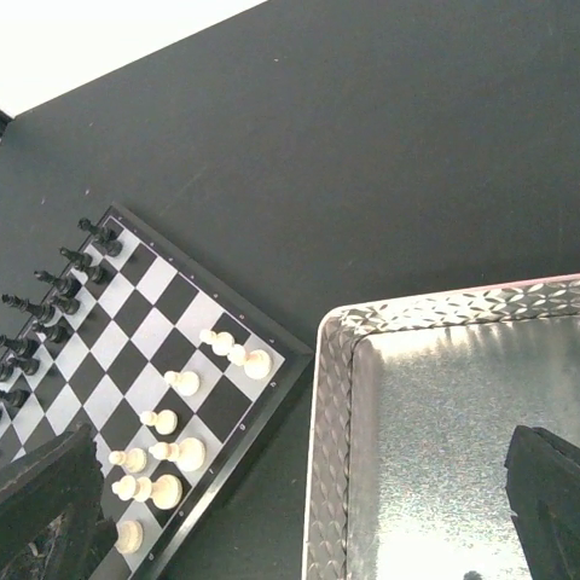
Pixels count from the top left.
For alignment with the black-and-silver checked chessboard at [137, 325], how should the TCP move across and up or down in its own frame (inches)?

left: 4.9, down: 4.4

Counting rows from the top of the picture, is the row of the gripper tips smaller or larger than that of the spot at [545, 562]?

smaller

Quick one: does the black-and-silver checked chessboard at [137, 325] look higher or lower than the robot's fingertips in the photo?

higher

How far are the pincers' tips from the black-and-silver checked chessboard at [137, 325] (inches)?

11.6

